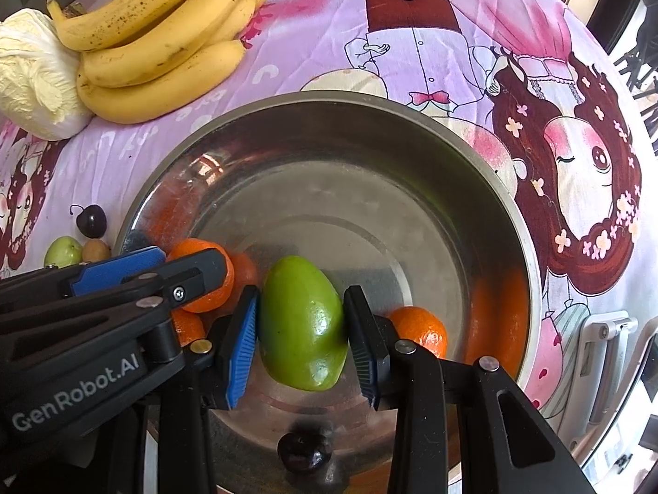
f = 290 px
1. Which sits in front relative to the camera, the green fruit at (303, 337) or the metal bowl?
The green fruit
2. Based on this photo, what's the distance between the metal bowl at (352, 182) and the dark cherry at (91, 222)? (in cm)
~20.4 cm
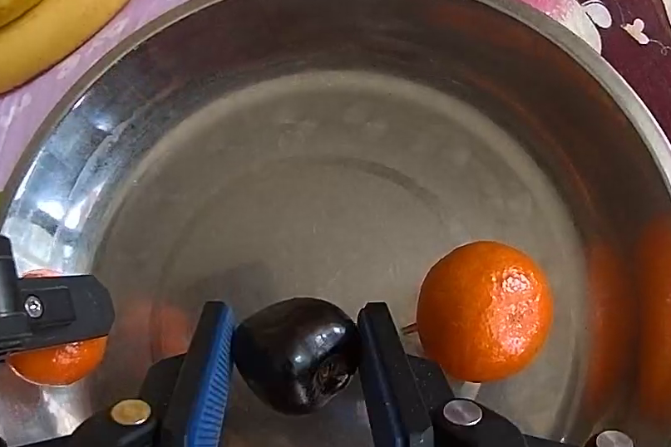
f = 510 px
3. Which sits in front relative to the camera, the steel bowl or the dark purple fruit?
The dark purple fruit
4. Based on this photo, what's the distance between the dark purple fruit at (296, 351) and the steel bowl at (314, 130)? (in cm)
~9.2 cm
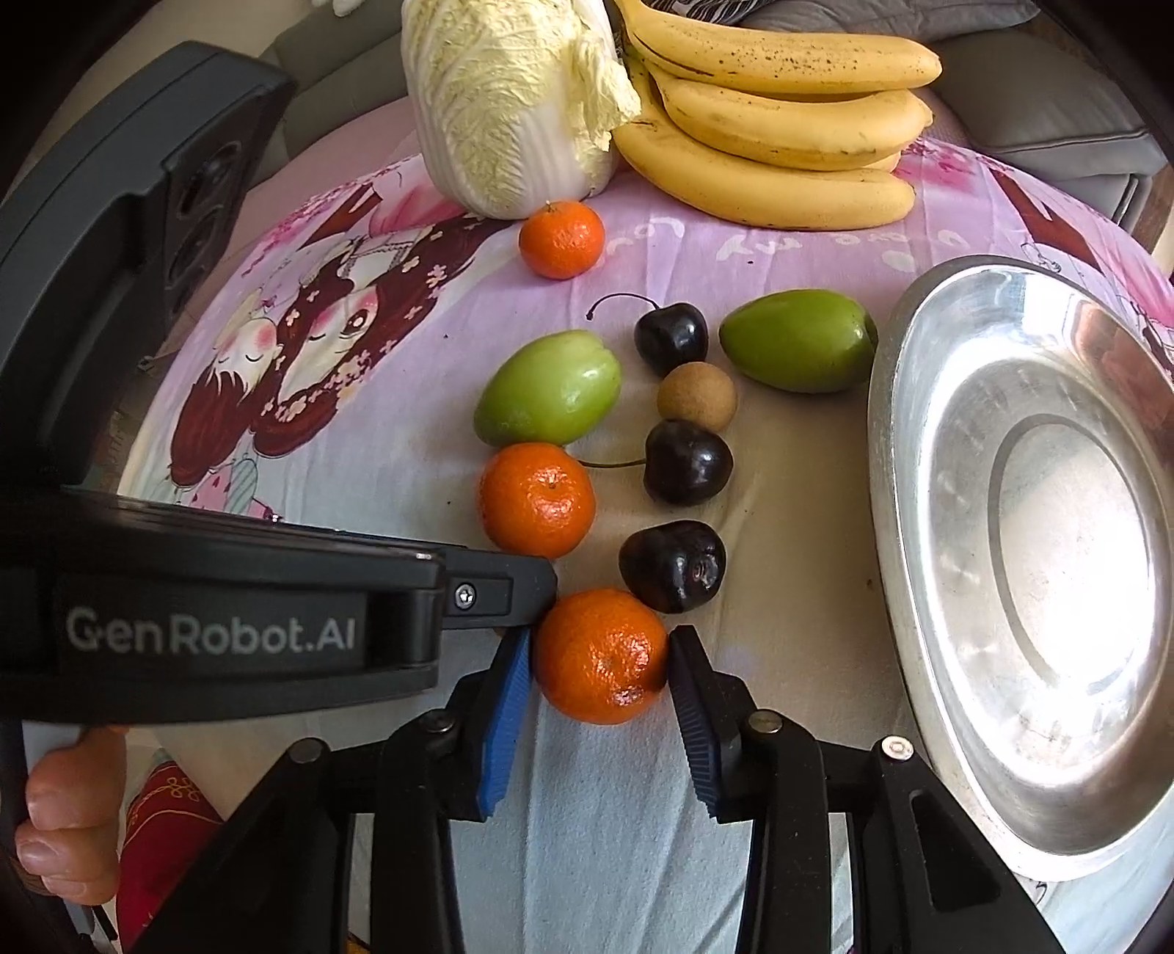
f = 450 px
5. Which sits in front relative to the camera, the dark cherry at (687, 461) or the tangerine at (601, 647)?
The tangerine
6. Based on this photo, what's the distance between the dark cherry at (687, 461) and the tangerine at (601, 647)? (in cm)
~6.0 cm
